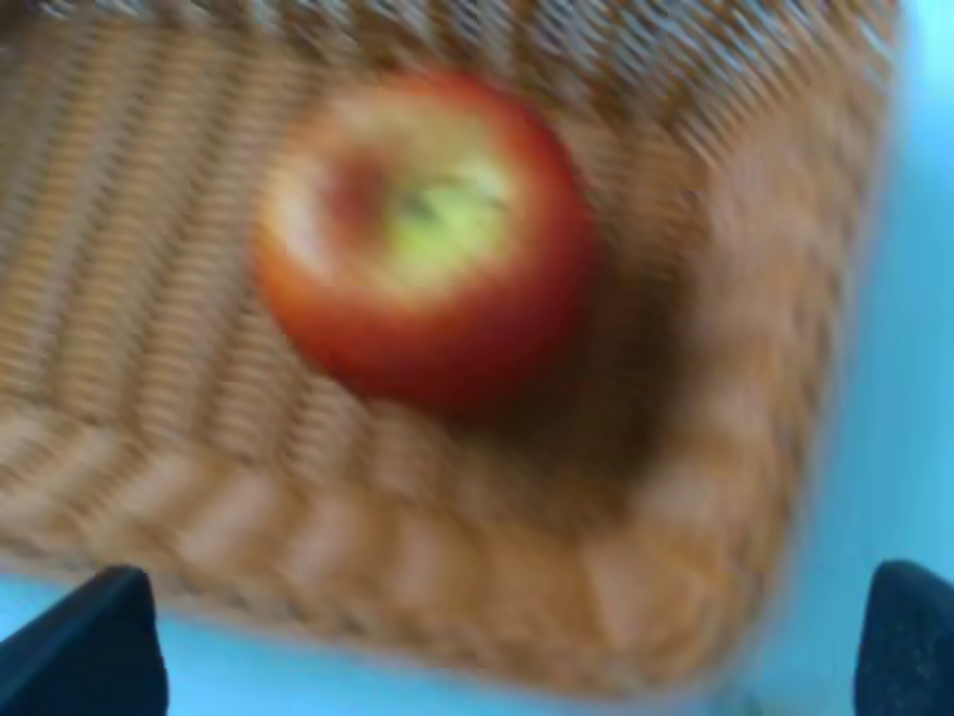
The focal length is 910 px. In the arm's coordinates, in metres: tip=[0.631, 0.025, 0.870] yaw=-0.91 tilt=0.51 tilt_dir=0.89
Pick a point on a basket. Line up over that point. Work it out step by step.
Basket: pixel (585, 540)
Spot straight below the gripper: (533, 515)
Gap right in the image ≈ 0.014 m
Gap up in the image ≈ -0.007 m
Image right, in the arm's axes = (cos(yaw), sin(yaw)) = (cos(-0.91), sin(-0.91)) = (0.614, -0.790)
Image up, in the arm's axes = (-sin(yaw), cos(yaw)) = (0.790, 0.614)
Move = gap right × image right + gap up × image up = 0.014 × (0.614, -0.790) + (-0.007) × (0.790, 0.614) = (0.003, -0.015) m
Target = tip + move = (0.631, 0.025) + (0.003, -0.015) = (0.634, 0.010) m
Length of the move = √(0.003² + (-0.015)²) = 0.015 m
Already lined up (within 0.02 m)? 0.015 < 0.02, so yes
